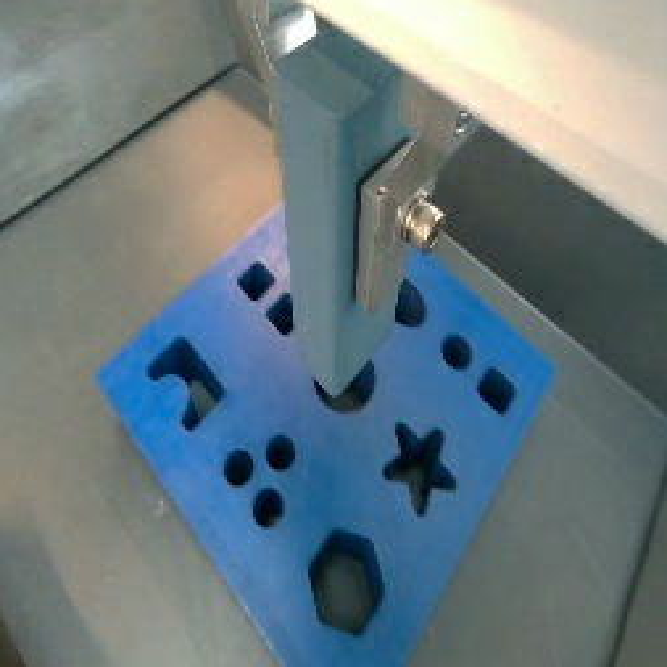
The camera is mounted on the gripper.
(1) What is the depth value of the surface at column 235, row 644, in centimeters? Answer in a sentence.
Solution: The distance between the camera and the surface at column 235, row 644 comes out to 25.6 centimetres.
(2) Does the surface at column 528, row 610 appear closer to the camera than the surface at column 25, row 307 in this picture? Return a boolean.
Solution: True
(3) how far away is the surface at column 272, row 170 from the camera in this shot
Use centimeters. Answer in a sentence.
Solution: From the lens, the surface at column 272, row 170 is about 43.5 centimetres away.
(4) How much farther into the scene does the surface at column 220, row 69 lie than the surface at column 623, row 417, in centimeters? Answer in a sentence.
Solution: The difference in camera distance, the surface at column 220, row 69 minus the surface at column 623, row 417, is 15.6 centimetres.
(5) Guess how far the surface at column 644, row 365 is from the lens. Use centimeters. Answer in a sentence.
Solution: From the lens, the surface at column 644, row 365 is about 33.6 centimetres away.
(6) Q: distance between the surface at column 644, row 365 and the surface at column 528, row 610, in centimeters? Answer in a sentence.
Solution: The straight-line distance between the surface at column 644, row 365 and the surface at column 528, row 610 is 18.2 centimetres.
